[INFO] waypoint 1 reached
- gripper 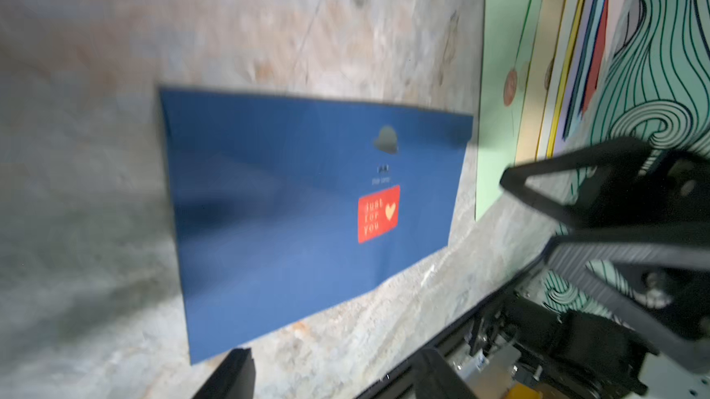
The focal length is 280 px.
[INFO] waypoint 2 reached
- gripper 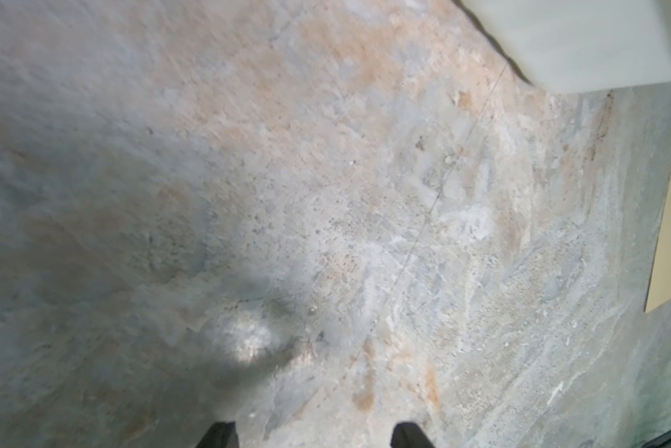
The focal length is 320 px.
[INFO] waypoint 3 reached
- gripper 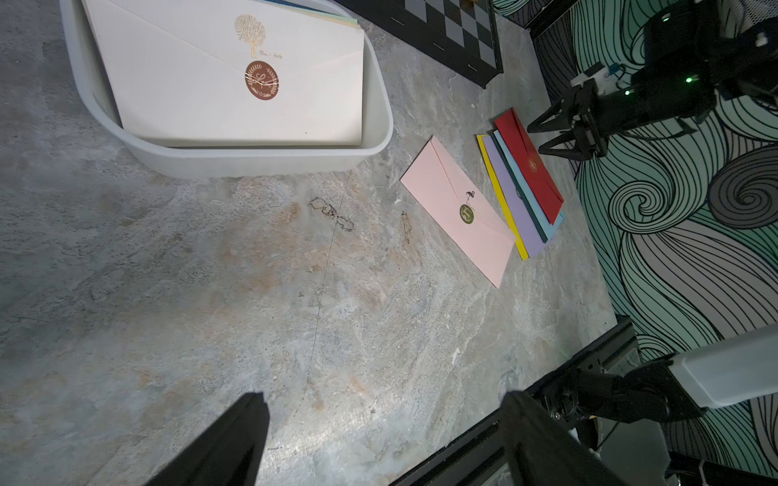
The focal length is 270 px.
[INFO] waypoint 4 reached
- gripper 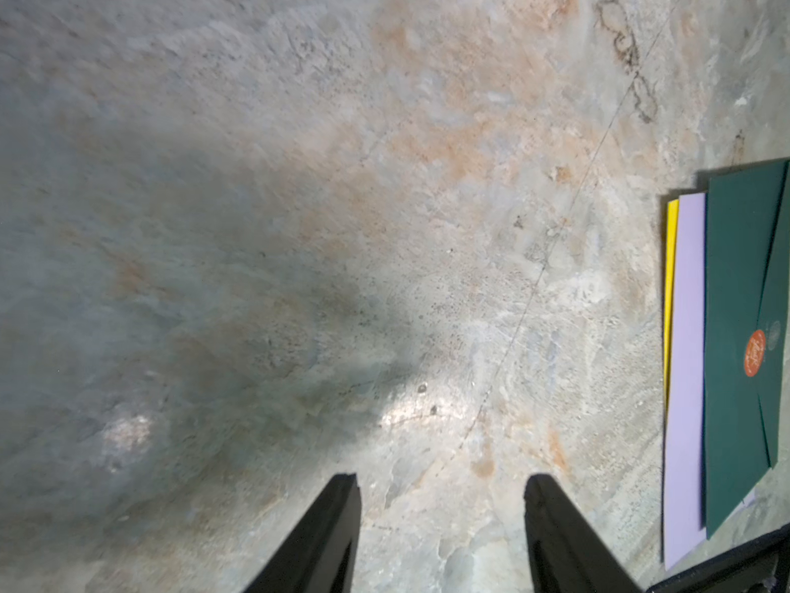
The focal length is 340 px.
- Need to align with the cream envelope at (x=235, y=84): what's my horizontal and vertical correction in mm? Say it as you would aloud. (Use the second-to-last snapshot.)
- left one hundred thirty-one millimetres; up one hundred millimetres
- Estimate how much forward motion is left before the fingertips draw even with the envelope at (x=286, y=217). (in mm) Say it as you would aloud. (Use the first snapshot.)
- fifty-six millimetres
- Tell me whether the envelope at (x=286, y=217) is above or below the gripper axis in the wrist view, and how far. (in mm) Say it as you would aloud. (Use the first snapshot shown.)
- up twenty-one millimetres
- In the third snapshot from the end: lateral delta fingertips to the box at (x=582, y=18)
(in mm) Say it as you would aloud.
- right eighty-seven millimetres
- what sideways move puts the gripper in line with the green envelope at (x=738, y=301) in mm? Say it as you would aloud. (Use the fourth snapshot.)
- right one hundred ninety-two millimetres
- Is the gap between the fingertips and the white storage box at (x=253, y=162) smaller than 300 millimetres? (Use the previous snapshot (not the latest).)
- yes
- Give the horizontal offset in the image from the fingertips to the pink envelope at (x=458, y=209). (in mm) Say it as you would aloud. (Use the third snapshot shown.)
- right one hundred sixteen millimetres
